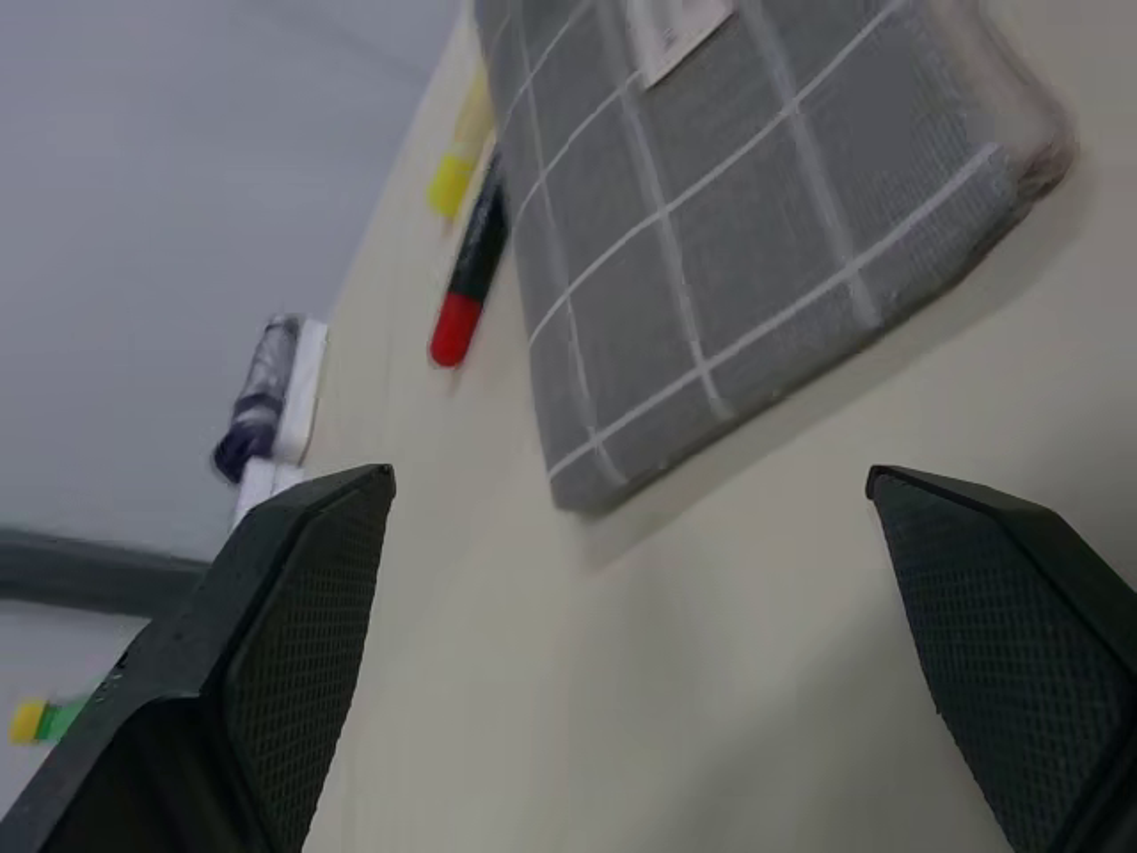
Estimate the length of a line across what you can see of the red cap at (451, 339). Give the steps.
Real span: about 3.2 cm
Endpoints: (442, 367), (465, 298)
Apparent span = sqrt((465 - 442)^2 + (367 - 298)^2) = 73 px
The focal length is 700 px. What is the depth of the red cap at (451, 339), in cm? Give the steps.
Depth = focal length * real span / apparent span = 700 * 3.2 / 73 = 30.7 cm
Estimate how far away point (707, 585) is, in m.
0.13
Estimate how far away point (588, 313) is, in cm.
17.1
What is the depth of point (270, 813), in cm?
6.2
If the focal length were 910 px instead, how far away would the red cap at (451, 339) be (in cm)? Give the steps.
Depth = focal length * real span / apparent span = 910 * 3.2 / 73 = 39.9 cm
